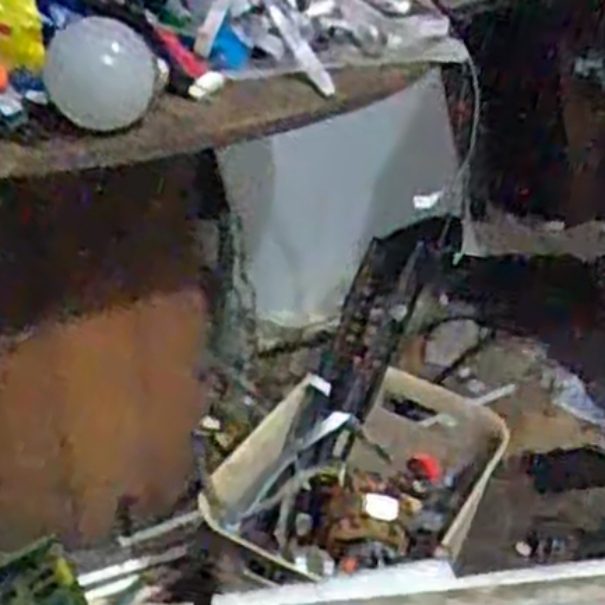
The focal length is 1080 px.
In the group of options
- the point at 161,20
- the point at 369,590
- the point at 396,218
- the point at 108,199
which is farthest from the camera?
the point at 396,218

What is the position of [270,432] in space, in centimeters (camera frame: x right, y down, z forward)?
(-3.0, 12.2, 101.9)

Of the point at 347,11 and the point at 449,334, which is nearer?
the point at 347,11

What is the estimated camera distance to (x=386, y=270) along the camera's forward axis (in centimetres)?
138.4

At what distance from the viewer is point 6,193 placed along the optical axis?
670 mm

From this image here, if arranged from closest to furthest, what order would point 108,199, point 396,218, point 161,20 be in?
point 108,199
point 161,20
point 396,218

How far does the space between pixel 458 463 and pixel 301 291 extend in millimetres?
560

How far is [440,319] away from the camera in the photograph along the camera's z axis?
4.750 ft

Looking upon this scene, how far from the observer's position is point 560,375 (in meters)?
1.34

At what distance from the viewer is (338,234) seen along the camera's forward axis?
1.45 m

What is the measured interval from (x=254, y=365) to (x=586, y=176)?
0.47 meters

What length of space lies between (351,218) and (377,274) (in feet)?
0.29

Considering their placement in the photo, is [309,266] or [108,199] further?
[309,266]

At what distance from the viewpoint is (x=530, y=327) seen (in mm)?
1442

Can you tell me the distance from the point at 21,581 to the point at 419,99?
652mm

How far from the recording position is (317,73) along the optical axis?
78.4 cm

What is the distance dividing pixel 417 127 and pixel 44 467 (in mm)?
554

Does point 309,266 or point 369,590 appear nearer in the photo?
point 369,590

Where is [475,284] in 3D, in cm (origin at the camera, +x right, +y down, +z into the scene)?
(22.9, -2.4, 142.7)

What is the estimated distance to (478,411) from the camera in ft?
3.41

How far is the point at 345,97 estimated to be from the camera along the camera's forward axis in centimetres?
77.2

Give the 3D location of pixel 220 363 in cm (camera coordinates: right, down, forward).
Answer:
(-9.4, 7.2, 125.9)

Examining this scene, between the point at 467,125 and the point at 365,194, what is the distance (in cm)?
21.6
